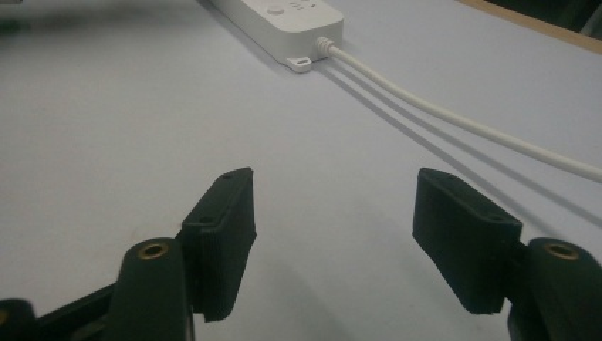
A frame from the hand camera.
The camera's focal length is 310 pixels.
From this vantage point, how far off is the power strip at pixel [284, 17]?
From the lens, the power strip at pixel [284, 17] is about 26.6 centimetres away.
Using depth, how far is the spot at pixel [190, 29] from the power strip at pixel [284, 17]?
The power strip at pixel [284, 17] lies at a distance from the spot at pixel [190, 29] of about 10.6 centimetres.
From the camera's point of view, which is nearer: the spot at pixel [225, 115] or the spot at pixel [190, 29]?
Comparing the spot at pixel [225, 115] and the spot at pixel [190, 29], the smaller distance from the camera belongs to the spot at pixel [225, 115].
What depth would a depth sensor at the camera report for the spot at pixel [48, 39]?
Seen from the camera, the spot at pixel [48, 39] lies at a depth of 28.0 centimetres.
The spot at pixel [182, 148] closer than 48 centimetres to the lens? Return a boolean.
true
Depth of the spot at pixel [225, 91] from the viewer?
The distance between the lens and the spot at pixel [225, 91] is 24.2 centimetres.
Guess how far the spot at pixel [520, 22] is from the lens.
The distance from the camera to the spot at pixel [520, 22] is 38.0 centimetres.
